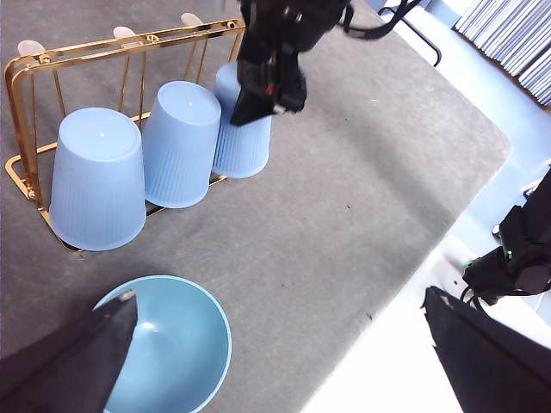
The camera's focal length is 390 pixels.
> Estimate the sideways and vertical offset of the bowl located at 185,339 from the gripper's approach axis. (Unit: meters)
It's 0.092 m to the left and 0.176 m down in the gripper's frame.
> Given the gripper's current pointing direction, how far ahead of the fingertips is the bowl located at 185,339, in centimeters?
19.8 cm or so.
